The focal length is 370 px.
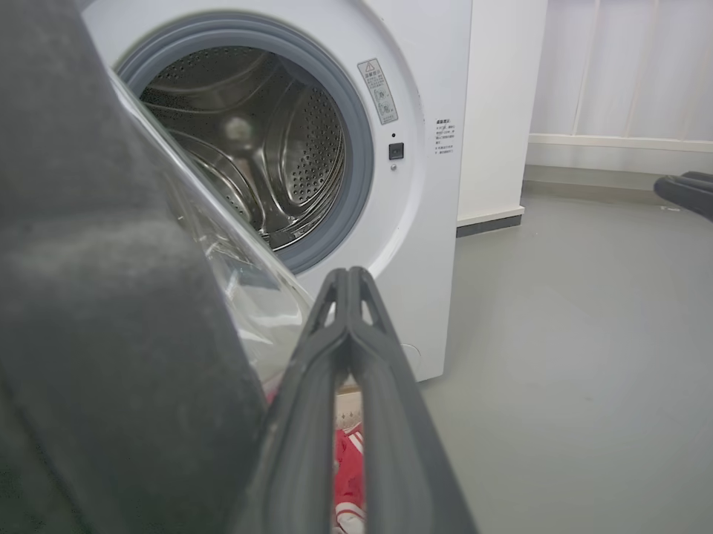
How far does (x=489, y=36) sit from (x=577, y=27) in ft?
2.423

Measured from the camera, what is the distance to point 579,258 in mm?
1174

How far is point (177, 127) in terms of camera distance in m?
0.734

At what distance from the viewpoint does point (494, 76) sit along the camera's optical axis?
110.4 centimetres

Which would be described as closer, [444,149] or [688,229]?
[444,149]

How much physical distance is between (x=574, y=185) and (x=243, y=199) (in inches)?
63.19

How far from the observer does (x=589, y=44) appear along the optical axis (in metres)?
1.457

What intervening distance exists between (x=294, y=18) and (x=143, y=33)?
162mm

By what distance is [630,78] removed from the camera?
1428mm

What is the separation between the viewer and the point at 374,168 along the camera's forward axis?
1.692ft

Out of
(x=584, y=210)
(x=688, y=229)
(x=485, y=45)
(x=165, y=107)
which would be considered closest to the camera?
(x=165, y=107)

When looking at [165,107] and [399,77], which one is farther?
[165,107]

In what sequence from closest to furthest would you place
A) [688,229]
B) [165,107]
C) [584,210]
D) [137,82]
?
[137,82], [165,107], [688,229], [584,210]

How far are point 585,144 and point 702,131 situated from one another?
0.422 metres

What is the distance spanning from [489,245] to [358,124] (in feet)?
3.090

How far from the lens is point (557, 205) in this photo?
1580 millimetres

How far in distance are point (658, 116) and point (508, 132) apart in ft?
2.545

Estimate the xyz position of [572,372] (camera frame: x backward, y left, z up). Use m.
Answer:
(-0.768, -0.455, -0.224)

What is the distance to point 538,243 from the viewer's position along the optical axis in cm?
127.4

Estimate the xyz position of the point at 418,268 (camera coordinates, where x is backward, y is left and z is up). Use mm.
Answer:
(-592, -100, -2)

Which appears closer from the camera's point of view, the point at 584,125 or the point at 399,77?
the point at 399,77

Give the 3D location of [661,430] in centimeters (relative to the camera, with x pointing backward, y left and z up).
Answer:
(-63.6, -54.4, -29.3)

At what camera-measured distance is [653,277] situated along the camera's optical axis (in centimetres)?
105.5
